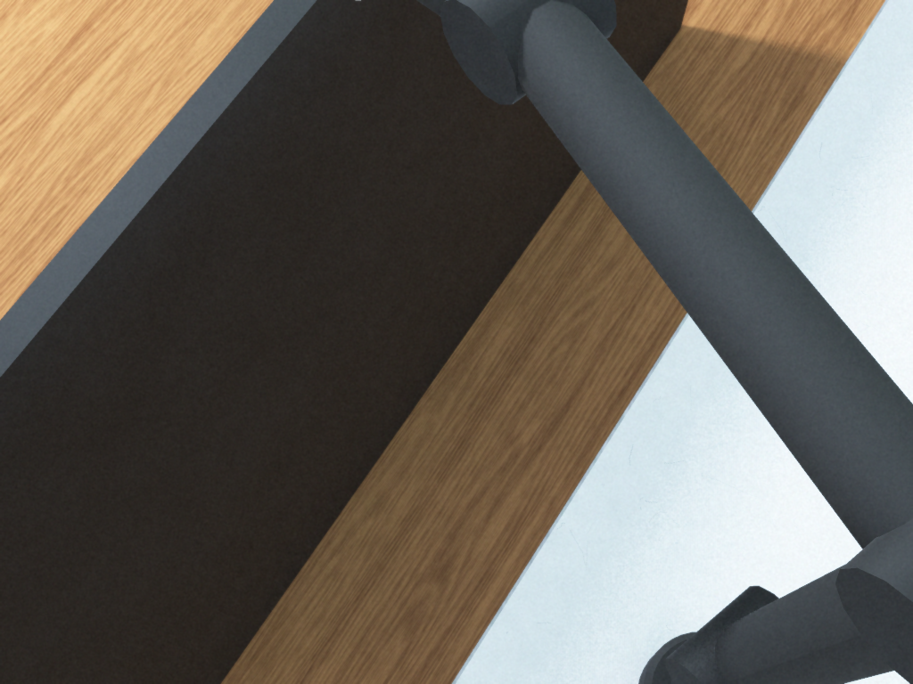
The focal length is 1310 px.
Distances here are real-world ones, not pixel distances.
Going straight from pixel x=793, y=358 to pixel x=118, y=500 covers 557 millimeters.
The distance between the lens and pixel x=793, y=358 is 428 millimeters.
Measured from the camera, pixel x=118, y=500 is 862 millimeters away.
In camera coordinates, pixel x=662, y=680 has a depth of 736 millimeters.
